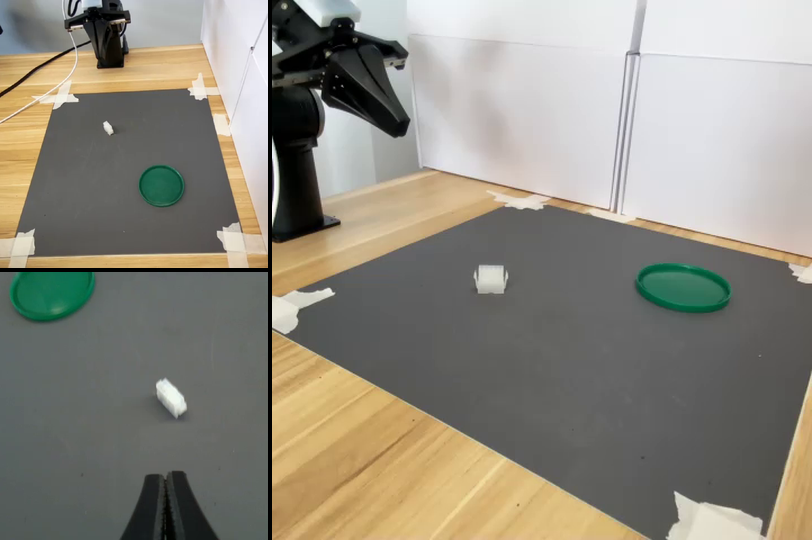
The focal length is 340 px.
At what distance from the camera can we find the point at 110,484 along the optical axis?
0.263 m

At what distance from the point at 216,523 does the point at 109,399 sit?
13.0 centimetres

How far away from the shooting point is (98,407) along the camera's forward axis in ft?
0.953

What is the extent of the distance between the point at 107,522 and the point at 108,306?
0.653ft

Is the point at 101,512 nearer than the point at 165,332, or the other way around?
the point at 101,512

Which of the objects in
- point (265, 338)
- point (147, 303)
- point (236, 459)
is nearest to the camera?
point (236, 459)

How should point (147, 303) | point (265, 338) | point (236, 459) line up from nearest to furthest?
point (236, 459)
point (265, 338)
point (147, 303)

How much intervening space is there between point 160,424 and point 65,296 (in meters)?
0.168

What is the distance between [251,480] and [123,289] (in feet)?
0.709

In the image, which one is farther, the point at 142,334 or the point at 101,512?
the point at 142,334

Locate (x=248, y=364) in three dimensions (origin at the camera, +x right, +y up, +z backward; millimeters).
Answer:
(95, 34, -279)

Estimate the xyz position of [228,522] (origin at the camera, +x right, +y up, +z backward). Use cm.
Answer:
(6.6, -8.1, -23.5)

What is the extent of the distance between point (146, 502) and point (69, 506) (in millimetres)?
138

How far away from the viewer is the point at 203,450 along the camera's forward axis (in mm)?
258

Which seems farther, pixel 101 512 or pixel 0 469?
pixel 0 469

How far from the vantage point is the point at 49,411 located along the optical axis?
0.978ft

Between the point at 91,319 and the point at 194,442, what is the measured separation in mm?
158

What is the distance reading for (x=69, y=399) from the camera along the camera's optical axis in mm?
299

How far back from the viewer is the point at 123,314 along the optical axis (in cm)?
32.4

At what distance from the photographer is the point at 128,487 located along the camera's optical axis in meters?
0.259

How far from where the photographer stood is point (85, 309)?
0.336 meters

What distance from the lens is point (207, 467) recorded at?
9.96 inches

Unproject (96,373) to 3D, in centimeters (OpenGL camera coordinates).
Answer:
(-3.4, 2.9, -30.4)
